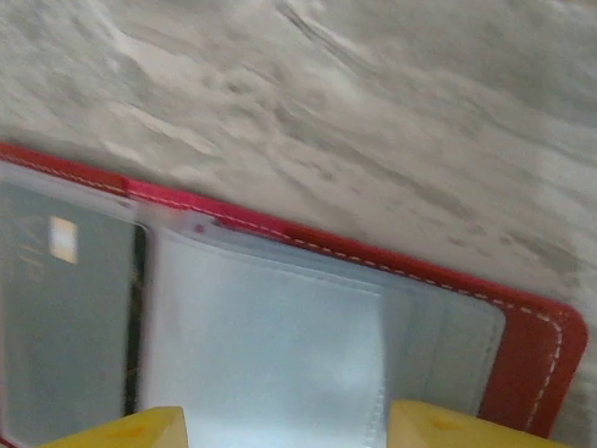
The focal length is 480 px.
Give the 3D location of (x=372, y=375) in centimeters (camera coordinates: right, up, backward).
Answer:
(1.5, -3.1, -9.6)

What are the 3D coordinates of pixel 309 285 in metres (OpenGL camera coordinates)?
(0.002, -0.013, -0.097)

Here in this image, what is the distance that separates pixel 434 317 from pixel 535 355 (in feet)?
0.062

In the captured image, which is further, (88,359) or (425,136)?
(88,359)

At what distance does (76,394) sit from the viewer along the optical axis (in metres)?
0.134

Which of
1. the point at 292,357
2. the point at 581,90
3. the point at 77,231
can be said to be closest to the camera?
the point at 581,90

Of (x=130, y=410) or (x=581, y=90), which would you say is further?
(x=130, y=410)

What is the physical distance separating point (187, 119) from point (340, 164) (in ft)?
0.124

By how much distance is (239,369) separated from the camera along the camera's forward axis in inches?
4.15

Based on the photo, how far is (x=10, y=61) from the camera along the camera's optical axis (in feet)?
0.423

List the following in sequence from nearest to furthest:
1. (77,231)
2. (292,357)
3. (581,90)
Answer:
(581,90), (292,357), (77,231)

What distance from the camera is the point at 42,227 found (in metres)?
0.127

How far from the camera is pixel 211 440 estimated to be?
0.367 ft

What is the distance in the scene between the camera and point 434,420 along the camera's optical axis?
0.081m

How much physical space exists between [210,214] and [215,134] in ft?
0.059

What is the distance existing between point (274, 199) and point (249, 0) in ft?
0.133

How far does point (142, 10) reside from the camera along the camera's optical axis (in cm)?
10.8

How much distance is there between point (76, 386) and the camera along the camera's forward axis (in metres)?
0.133

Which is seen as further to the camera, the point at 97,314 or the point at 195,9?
the point at 97,314

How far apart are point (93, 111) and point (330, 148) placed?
6.4 centimetres

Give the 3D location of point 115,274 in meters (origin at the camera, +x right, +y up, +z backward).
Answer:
(-0.047, -0.013, -0.119)

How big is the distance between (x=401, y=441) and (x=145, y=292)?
0.224ft

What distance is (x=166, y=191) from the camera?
4.47 inches
